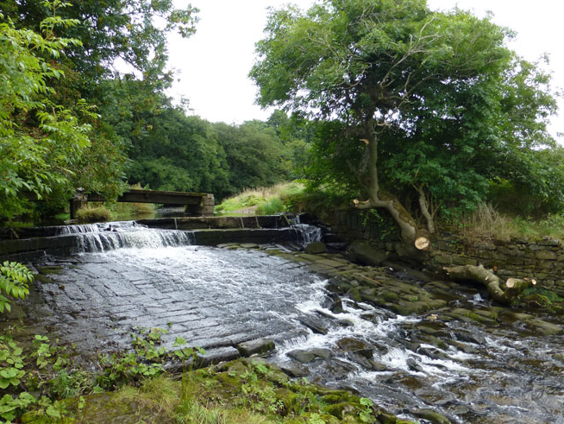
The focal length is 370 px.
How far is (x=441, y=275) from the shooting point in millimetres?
9040

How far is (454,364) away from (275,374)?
2.37 metres

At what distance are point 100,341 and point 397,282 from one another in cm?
610

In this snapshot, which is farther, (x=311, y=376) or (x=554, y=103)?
(x=554, y=103)

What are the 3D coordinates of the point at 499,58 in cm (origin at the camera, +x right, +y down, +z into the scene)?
(478, -339, 820)

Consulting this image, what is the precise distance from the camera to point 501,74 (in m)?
9.66

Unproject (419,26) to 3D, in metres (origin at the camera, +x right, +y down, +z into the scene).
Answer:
(3.10, -4.20, 8.30)

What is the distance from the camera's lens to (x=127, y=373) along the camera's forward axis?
3.21 m

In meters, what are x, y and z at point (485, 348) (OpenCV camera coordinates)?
(2.76, 1.84, 5.22)

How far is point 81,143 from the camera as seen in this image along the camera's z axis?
9.90ft

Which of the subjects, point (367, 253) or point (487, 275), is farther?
point (367, 253)

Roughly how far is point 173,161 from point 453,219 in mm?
26815

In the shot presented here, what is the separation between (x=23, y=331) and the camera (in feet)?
13.7

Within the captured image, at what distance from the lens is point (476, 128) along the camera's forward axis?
8612mm

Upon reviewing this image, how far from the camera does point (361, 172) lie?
32.7 feet

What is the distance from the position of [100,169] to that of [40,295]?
8.92 ft

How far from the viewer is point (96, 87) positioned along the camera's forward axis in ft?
26.7

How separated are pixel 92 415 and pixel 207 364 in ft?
5.07

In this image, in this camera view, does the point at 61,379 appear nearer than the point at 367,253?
Yes

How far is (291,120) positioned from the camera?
34.0 ft

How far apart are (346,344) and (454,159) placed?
19.8 feet

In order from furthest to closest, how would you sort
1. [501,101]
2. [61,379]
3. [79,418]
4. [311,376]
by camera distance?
1. [501,101]
2. [311,376]
3. [61,379]
4. [79,418]

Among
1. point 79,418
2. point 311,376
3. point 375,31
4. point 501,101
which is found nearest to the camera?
point 79,418
